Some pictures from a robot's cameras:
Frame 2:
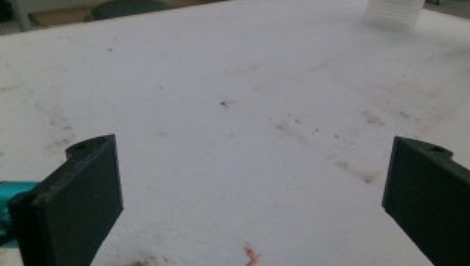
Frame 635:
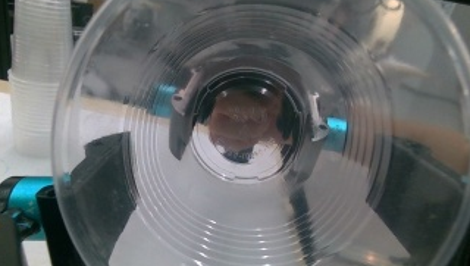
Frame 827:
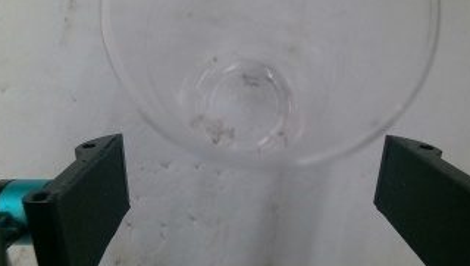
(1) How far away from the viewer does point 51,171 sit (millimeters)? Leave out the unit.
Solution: 152
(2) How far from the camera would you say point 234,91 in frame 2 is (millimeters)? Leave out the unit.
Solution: 275
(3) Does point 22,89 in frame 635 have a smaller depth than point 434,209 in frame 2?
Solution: no
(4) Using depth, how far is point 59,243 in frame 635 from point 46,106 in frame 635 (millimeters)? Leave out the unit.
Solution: 317
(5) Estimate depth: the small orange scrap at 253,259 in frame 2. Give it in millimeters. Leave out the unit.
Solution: 142
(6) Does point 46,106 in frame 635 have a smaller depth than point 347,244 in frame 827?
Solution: no
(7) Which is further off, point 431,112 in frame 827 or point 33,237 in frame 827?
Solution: point 431,112 in frame 827
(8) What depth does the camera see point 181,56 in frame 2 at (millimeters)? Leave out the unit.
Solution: 331
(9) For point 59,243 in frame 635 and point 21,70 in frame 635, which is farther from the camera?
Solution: point 21,70 in frame 635
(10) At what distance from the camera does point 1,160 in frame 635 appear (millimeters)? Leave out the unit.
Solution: 342
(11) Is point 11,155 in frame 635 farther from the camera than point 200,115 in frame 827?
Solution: yes
